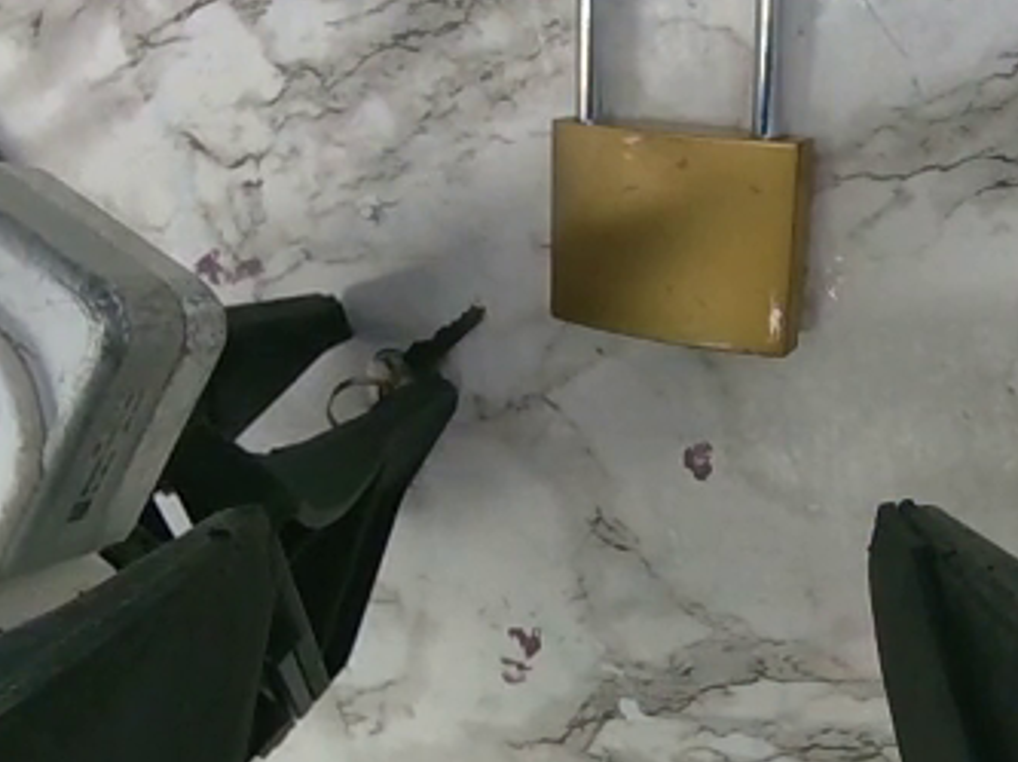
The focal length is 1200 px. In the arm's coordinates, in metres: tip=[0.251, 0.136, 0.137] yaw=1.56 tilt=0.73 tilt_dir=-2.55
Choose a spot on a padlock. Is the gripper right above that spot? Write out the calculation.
Padlock: pixel (680, 224)
Where the gripper would land: (865, 321)
Offset right in the image ≈ -0.035 m
Offset up in the image ≈ 0.022 m
Image right, in the arm's axes = (cos(yaw), sin(yaw)) = (cos(1.56), sin(1.56)) = (0.011, 1.000)
Image up, in the arm's axes = (-sin(yaw), cos(yaw)) = (-1.000, 0.011)
Move = offset right * image right + offset up * image up = -0.035 * (0.011, 1.000) + 0.022 * (-1.000, 0.011) = (-0.022, -0.035) m
Goal = tip + move = (0.251, 0.136) + (-0.022, -0.035) = (0.229, 0.101) m
Distance to move = sqrt((-0.022)^2 + (-0.035)^2) = 0.041 m
Lined up (within 0.02 m)? 0.041 >= 0.02, so no
